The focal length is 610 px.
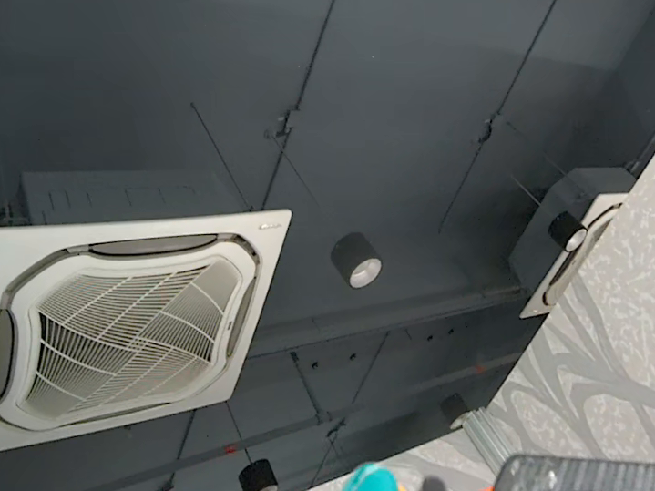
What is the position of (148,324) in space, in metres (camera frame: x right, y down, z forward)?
(-0.601, 0.239, 2.231)

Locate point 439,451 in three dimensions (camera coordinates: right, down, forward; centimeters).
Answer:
(16.4, 26.8, 89.6)

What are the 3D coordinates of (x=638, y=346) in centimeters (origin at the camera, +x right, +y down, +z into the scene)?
(38.2, 11.4, 73.3)

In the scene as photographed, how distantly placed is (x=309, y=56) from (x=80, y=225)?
4.628 feet

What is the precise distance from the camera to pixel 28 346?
2055mm

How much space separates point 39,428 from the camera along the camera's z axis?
7.710ft

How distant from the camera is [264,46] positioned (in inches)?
107.78

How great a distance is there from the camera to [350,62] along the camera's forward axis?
3.004 meters

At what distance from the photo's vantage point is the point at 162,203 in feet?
6.904

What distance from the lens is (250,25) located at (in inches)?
103.81

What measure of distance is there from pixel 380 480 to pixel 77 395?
2421 mm

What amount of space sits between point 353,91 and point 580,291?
2.484m

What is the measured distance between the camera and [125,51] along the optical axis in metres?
2.483

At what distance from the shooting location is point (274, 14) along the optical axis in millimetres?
2648

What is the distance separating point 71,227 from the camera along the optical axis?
6.145 feet
